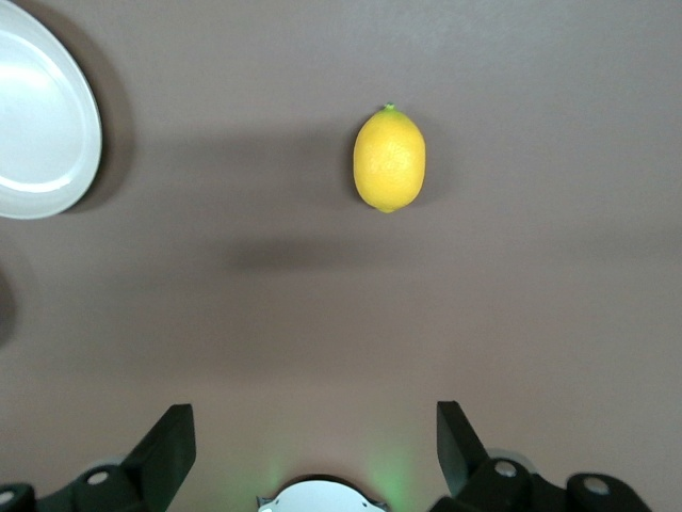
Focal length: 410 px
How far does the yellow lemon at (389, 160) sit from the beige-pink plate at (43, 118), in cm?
About 33.4 cm.
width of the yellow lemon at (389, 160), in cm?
About 6.2 cm.
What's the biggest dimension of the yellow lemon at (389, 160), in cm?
About 9.3 cm.
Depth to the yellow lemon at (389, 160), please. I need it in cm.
About 33.8 cm.
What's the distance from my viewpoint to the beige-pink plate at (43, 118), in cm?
About 39.1 cm.
